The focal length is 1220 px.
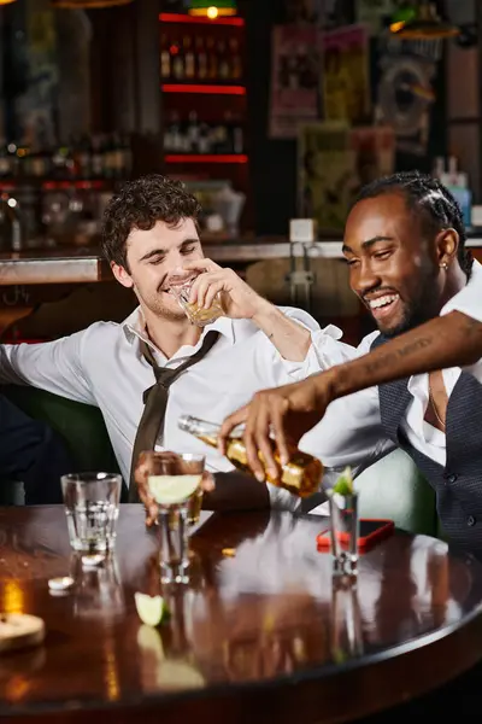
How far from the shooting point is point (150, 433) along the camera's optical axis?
281 centimetres

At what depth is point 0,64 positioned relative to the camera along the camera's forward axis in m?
8.77

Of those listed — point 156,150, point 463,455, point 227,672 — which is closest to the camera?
point 227,672

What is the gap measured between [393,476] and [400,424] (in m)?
0.36

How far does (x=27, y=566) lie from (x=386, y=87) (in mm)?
8027

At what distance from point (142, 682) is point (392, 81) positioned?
27.9 feet

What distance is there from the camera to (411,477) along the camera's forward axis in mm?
2740

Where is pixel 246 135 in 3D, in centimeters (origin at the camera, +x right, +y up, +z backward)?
(4, 157, -849)

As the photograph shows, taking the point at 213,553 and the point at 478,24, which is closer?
the point at 213,553

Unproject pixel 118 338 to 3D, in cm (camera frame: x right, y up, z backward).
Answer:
(-30, 6, -302)

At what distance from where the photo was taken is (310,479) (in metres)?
1.86

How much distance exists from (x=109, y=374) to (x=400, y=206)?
946 mm

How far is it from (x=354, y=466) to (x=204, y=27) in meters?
6.24

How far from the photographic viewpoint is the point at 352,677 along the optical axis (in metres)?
1.39

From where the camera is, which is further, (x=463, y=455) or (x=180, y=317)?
(x=180, y=317)

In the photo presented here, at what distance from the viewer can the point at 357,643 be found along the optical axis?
4.80ft

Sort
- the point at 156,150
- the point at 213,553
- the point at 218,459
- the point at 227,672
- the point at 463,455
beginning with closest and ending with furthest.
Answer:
the point at 227,672
the point at 213,553
the point at 463,455
the point at 218,459
the point at 156,150

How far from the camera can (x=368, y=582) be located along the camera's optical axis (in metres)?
1.73

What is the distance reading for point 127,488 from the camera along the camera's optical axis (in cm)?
298

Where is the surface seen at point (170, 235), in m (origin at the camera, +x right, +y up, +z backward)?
(-0.17, 0.31, -2.97)

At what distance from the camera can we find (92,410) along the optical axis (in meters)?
3.12

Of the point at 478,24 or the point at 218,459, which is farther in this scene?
the point at 478,24

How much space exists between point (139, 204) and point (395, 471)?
890 mm
